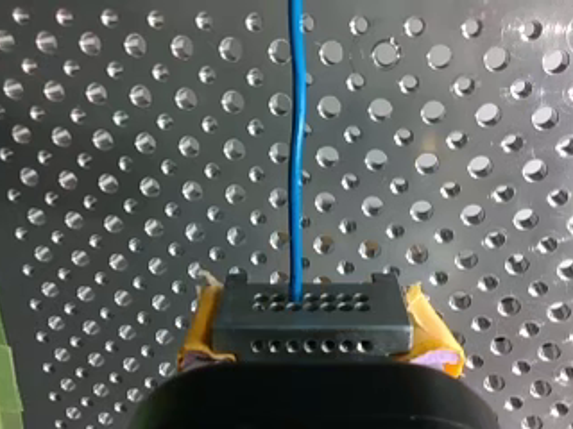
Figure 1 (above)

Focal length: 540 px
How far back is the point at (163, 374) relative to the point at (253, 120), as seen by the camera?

approx. 6.2 centimetres

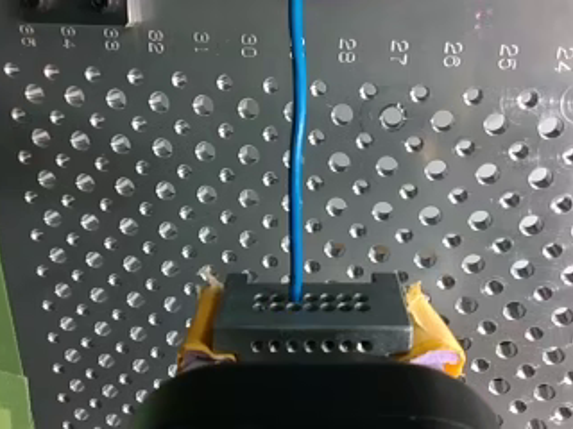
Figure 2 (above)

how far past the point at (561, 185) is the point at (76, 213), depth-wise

approx. 5.4 centimetres

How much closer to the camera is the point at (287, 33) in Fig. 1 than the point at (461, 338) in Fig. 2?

3.6 centimetres

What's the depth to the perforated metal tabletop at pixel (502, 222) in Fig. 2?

approx. 22.1 centimetres

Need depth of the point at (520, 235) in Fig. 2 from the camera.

approx. 22.1 centimetres

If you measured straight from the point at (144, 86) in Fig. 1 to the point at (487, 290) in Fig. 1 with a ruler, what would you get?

approx. 16.8 centimetres

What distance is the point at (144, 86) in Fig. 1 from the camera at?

approx. 22.8 centimetres

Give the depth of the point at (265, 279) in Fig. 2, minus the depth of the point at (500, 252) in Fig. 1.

3.6 centimetres

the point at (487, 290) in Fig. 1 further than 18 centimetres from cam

yes

